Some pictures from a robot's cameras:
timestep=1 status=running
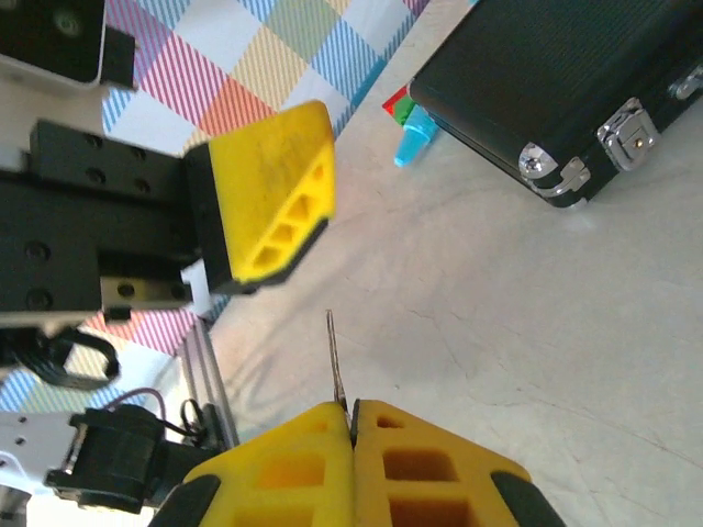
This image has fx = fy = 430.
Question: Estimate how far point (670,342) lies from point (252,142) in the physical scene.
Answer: About 8.7 inches apart.

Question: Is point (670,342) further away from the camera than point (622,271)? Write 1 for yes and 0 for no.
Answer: 0

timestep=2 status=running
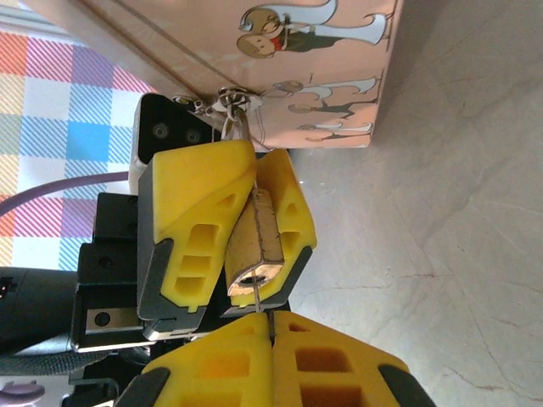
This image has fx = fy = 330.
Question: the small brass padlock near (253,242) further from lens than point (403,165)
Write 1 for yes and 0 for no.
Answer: 0

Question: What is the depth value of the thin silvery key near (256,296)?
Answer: Its depth is about 4.4 inches.

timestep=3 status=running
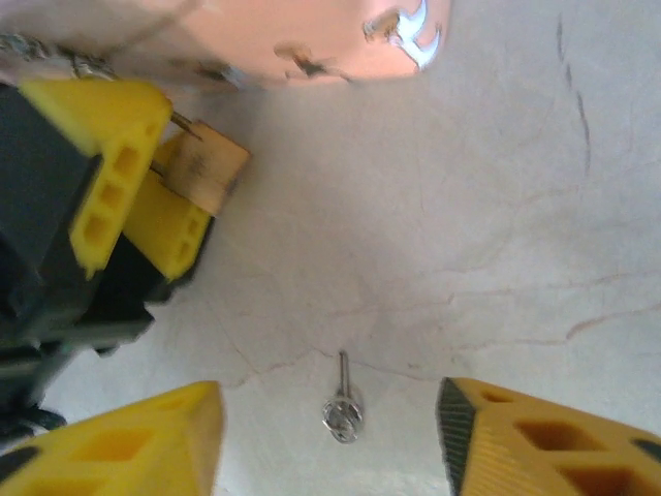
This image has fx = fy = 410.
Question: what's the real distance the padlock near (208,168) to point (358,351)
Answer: Around 3.8 inches.

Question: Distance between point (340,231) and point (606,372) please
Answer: Roughly 3.7 inches.

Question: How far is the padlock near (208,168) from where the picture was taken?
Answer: Somewhere near 6.8 inches.

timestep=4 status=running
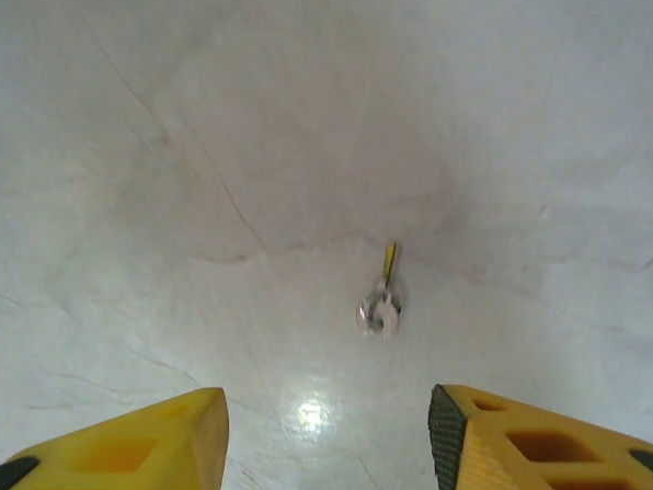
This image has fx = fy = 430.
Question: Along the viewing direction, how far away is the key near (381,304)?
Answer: Looks like 6.1 inches.

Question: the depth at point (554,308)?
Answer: 5.5 inches, roughly.

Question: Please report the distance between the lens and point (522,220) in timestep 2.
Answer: It's about 5.3 inches away.

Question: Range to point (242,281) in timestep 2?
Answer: That's 4.2 inches.

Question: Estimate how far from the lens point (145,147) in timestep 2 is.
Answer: About 7.1 inches from the camera.

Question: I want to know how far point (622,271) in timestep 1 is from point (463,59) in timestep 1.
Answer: The distance is about 8.3 inches.

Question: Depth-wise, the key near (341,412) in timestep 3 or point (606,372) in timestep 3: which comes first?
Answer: Pretty sure it's point (606,372) in timestep 3.

